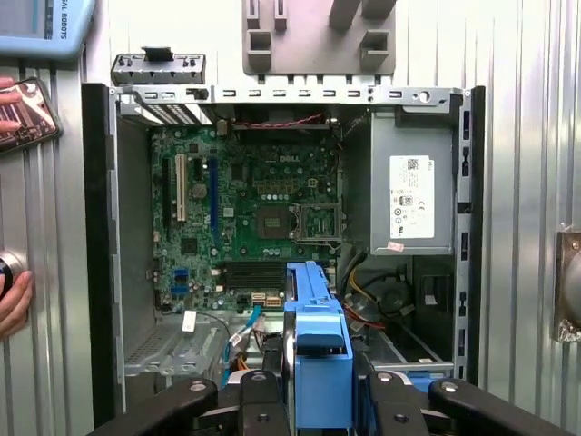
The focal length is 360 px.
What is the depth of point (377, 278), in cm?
49.5
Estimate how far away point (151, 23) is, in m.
0.475
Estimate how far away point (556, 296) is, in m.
0.511
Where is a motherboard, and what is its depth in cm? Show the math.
Position in the image: (247, 204)
Endpoints: (153, 219), (342, 219)
Span in the image = 342 − 153 = 189 px
Real span ≈ 24.7 cm
Depth = focal length × real span / span in the image = 360 × 24.7 / 189 = 47.0 cm
